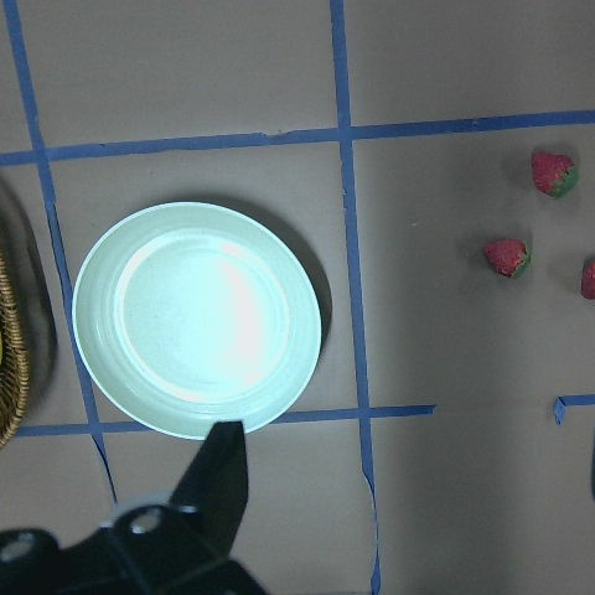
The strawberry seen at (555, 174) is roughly 3.2 centimeters across.
